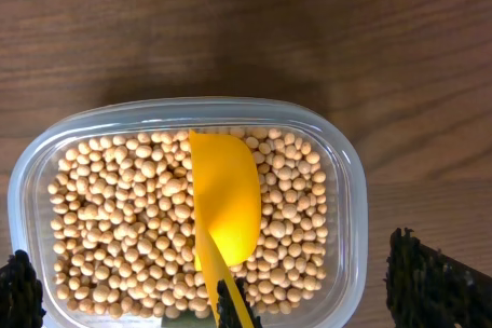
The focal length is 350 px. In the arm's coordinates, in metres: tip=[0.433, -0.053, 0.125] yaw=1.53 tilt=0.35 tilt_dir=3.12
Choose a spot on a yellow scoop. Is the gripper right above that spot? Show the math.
Yellow scoop: pixel (224, 172)
Spot straight below the gripper: (202, 234)
Gap right in the image ≈ 0.009 m
Gap up in the image ≈ 0.023 m
Image right, in the arm's axes = (cos(yaw), sin(yaw)) = (cos(1.53), sin(1.53)) = (0.041, 0.999)
Image up, in the arm's axes = (-sin(yaw), cos(yaw)) = (-0.999, 0.041)
Move = gap right × image right + gap up × image up = 0.009 × (0.041, 0.999) + 0.023 × (-0.999, 0.041) = (-0.023, 0.010) m
Target = tip + move = (0.433, -0.053) + (-0.023, 0.010) = (0.410, -0.043) m
Distance to move = √((-0.023)² + 0.010²) = 0.025 m
Lined up (within 0.02 m)? 0.025 ≥ 0.02, so no
